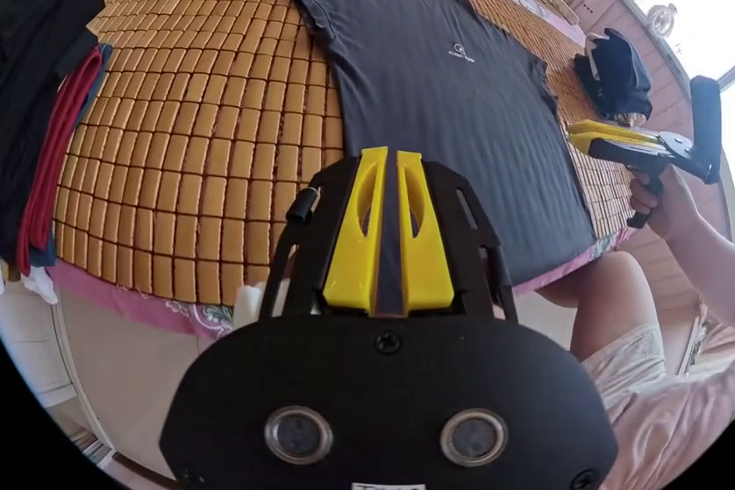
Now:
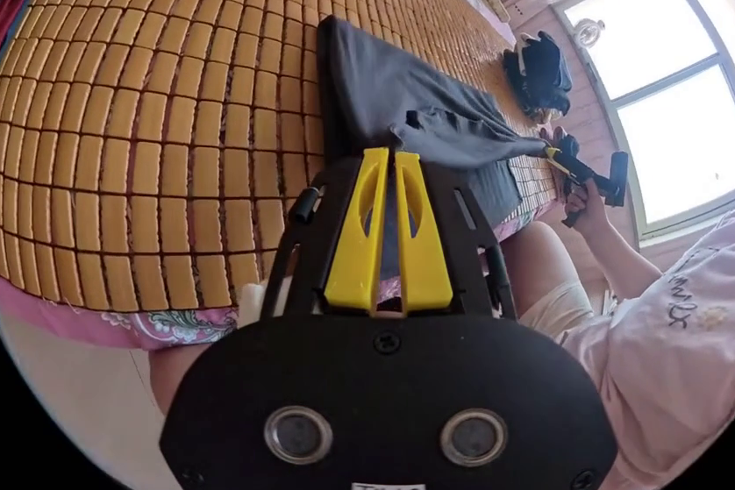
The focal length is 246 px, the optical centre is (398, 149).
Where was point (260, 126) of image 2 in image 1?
[308, 162]
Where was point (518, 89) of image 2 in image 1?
[595, 97]
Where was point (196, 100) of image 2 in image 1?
[254, 143]
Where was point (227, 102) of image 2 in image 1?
[280, 144]
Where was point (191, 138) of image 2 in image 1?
[250, 174]
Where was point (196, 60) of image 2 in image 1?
[254, 110]
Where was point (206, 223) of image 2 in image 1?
[258, 240]
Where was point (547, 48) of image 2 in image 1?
[617, 46]
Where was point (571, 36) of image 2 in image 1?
[646, 27]
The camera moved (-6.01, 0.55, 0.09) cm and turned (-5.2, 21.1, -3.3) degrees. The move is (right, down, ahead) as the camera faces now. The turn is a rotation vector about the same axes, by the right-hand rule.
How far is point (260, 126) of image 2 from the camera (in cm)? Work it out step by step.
Match in image 1: (308, 162)
Lens distortion: too large to triangulate
Depth ≈ 20.8 cm
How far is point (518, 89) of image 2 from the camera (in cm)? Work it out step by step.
Match in image 1: (595, 97)
Lens distortion: too large to triangulate
Depth ≈ 89.7 cm
